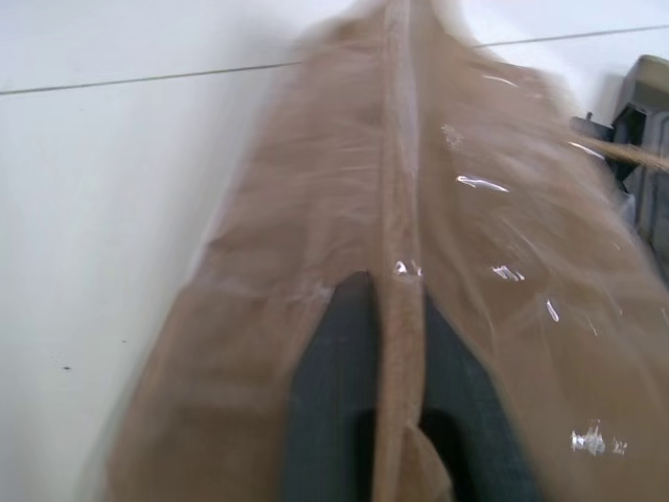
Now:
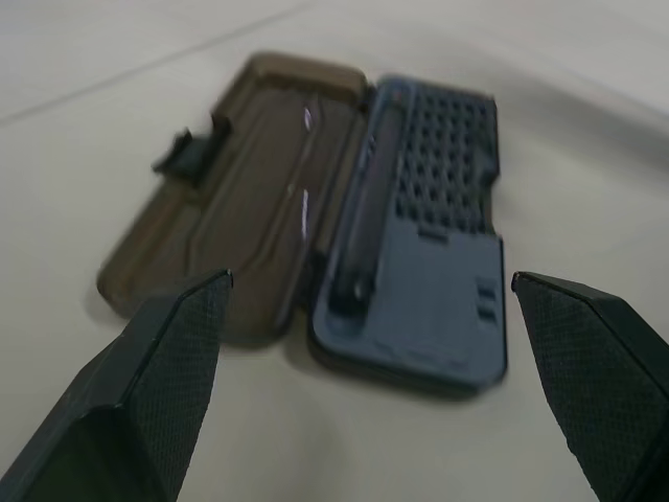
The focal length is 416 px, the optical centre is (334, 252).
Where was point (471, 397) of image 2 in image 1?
out of view
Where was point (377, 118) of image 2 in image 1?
out of view
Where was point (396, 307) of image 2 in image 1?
out of view
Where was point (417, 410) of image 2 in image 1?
out of view
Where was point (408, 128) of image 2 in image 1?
out of view
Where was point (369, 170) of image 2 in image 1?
out of view
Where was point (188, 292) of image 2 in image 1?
on the gripper
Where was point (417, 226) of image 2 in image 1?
out of view
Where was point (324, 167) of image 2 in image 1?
out of view
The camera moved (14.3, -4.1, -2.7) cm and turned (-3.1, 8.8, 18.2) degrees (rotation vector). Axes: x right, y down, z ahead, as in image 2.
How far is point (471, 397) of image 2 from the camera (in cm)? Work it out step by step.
In image 1: out of view, so can't triangulate
Depth by eye: about 16.2 cm
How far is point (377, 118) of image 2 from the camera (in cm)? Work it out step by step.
In image 1: out of view, so can't triangulate
Depth by eye: about 24.1 cm
